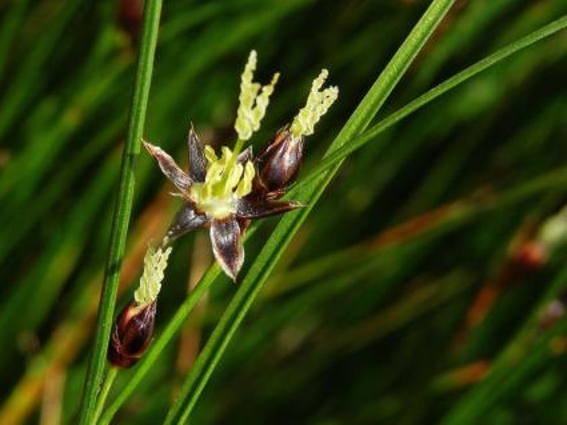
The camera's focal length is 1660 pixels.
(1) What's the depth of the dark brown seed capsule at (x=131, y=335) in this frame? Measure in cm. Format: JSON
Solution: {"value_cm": 8.8}
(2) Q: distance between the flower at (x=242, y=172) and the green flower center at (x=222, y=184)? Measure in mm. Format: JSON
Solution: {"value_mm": 2}
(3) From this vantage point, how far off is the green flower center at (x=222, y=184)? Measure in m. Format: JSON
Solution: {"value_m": 0.090}
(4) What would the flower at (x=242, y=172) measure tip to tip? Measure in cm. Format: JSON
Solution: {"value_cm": 1.2}
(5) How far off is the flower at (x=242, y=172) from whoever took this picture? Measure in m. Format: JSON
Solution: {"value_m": 0.089}
